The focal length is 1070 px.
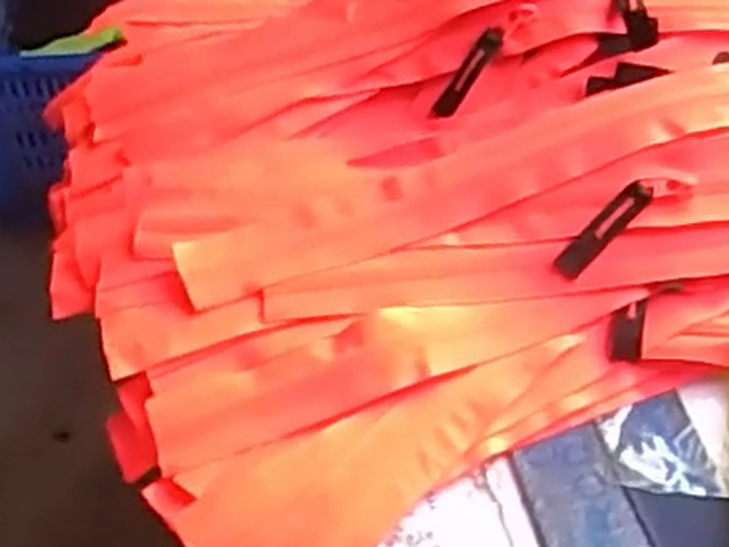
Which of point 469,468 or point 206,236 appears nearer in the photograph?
point 469,468

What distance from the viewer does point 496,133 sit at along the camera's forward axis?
0.47 meters

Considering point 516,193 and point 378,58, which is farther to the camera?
point 378,58

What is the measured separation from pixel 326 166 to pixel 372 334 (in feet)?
0.31

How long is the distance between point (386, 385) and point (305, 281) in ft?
0.19

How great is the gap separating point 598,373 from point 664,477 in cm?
4.6

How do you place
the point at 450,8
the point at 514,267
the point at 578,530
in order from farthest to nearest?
1. the point at 450,8
2. the point at 514,267
3. the point at 578,530

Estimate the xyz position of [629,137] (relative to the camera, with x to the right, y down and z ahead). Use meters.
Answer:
(0.111, -0.057, 0.451)

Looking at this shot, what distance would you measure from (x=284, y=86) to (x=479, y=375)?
0.17 m

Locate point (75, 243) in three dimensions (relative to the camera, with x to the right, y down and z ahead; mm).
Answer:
(-132, -14, 483)

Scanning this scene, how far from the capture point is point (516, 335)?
0.43 m

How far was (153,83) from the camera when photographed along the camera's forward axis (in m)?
0.54

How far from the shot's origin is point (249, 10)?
59.3 cm

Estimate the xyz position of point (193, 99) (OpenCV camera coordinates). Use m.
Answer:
(-0.083, -0.085, 0.514)

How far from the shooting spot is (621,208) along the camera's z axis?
1.445ft

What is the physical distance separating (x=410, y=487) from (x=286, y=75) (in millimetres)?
211

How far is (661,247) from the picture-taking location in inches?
17.33

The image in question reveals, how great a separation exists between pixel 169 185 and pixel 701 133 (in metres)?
0.23

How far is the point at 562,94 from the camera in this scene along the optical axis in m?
0.48

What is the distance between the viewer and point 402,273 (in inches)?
17.45

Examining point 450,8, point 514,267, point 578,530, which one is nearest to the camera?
point 578,530

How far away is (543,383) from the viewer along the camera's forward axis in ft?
1.40

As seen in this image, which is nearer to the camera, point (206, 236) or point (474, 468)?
point (474, 468)
